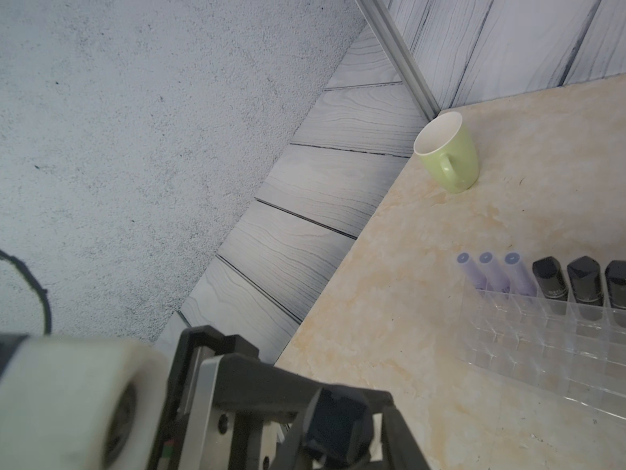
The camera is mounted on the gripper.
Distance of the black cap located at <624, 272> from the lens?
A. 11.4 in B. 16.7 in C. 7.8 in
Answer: C.
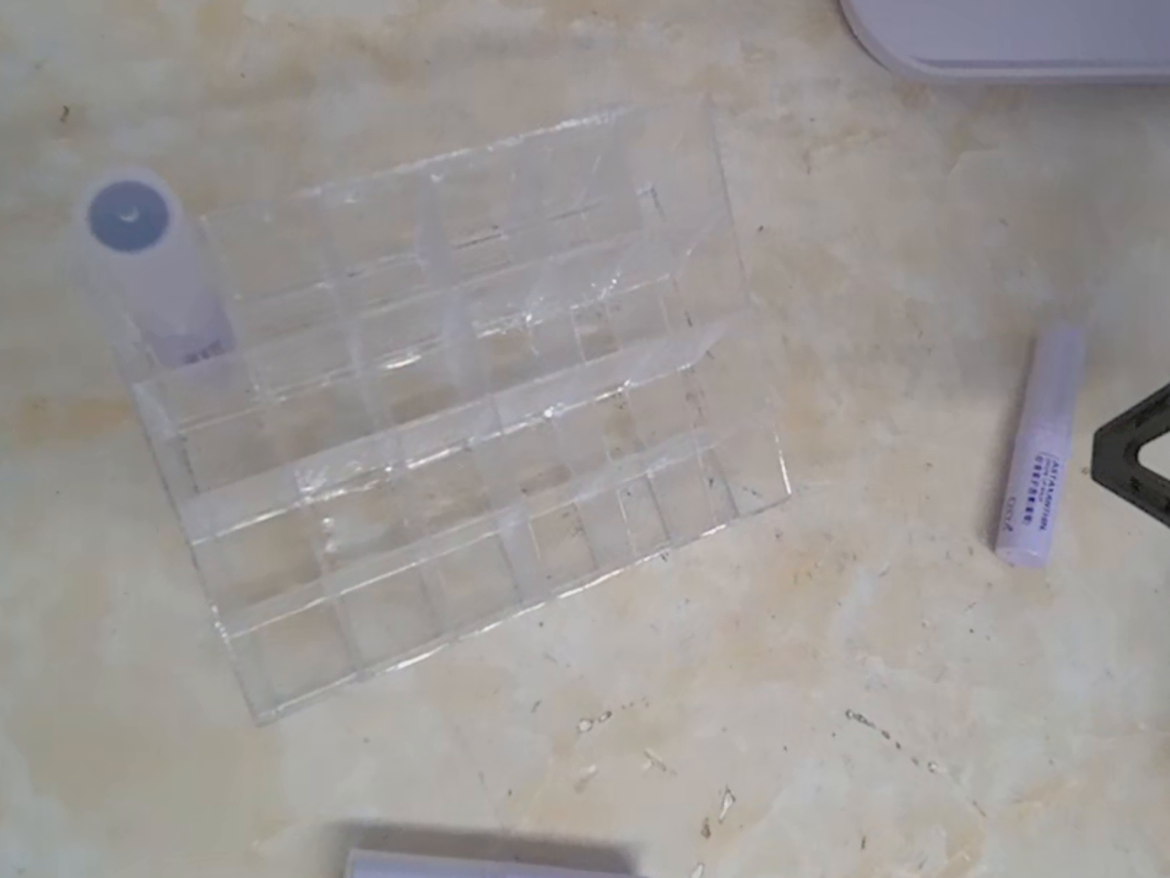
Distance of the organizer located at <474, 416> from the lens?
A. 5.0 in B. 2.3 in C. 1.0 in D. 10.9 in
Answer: D.
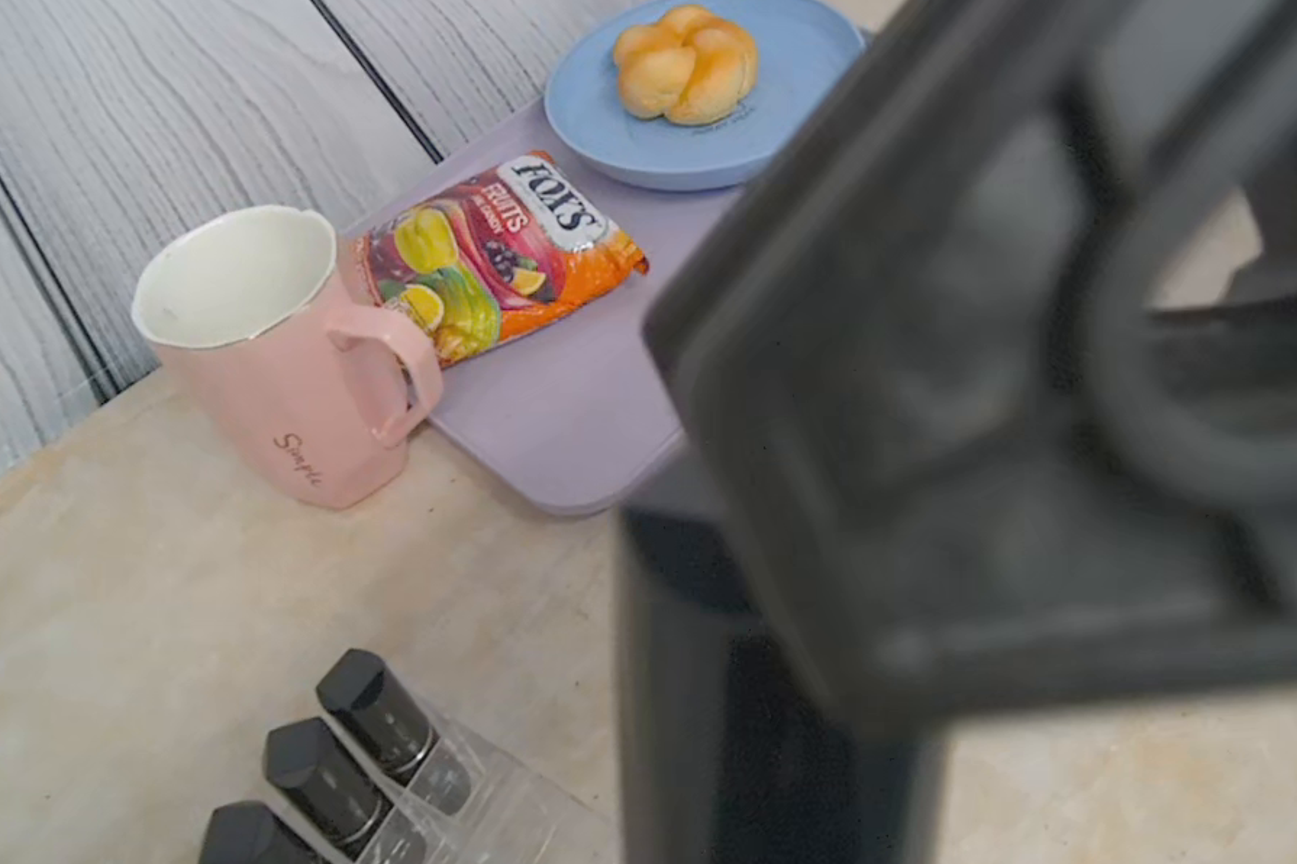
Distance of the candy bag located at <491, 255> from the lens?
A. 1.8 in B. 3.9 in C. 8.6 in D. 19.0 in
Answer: D.
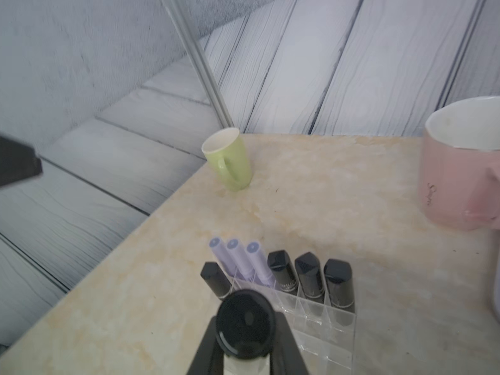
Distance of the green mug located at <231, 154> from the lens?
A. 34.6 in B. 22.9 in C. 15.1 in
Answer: C.
